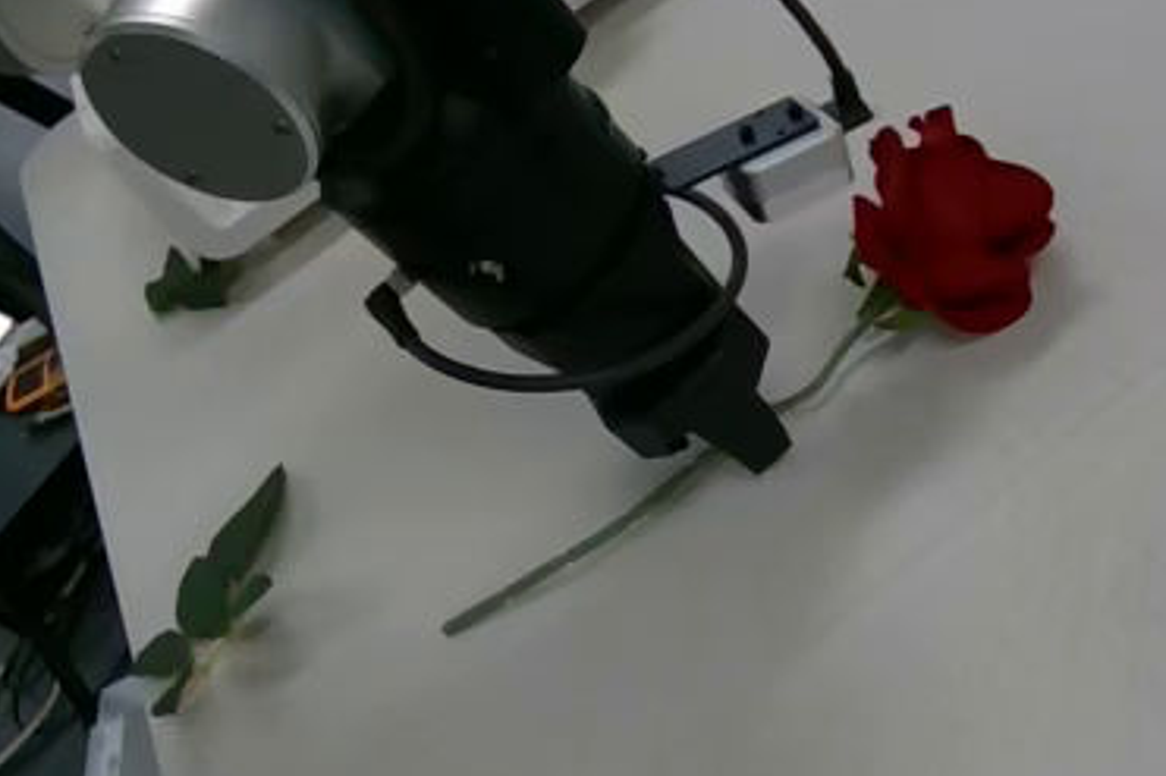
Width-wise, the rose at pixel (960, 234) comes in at 7.9 cm.
